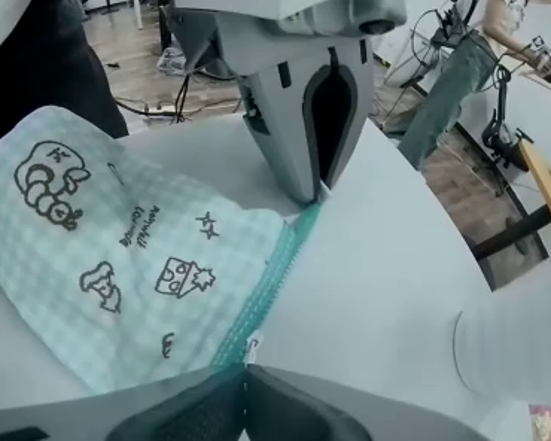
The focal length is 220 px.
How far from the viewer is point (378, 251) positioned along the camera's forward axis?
17.3 cm

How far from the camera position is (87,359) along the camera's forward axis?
0.224 feet

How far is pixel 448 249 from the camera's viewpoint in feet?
0.652

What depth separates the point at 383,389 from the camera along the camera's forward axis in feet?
0.378

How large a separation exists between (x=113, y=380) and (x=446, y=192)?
2.070 metres

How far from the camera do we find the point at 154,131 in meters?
0.187

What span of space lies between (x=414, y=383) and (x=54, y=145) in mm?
256

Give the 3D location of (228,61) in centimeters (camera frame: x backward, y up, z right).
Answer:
(-8.2, 6.4, -1.7)

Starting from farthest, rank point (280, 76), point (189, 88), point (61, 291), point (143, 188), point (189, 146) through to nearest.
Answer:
1. point (189, 88)
2. point (189, 146)
3. point (143, 188)
4. point (280, 76)
5. point (61, 291)

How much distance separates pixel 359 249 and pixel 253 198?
0.089m

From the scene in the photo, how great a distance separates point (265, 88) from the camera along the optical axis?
100 millimetres

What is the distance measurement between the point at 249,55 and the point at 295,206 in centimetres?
10.9

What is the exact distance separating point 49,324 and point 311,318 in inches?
5.65

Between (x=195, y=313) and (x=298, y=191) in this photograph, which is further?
(x=298, y=191)

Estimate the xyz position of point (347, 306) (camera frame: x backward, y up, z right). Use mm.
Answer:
(-141, -56, 49)

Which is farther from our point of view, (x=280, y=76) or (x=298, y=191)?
(x=298, y=191)

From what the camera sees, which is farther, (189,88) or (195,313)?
(189,88)

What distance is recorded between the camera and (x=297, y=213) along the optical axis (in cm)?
16.9

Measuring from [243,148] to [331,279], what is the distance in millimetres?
133

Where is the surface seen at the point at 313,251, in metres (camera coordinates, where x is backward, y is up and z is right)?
(-0.157, -0.021, 0.027)

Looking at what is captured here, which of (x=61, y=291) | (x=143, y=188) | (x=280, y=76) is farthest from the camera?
(x=143, y=188)

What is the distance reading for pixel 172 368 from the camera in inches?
3.04

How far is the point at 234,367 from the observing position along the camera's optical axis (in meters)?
0.098
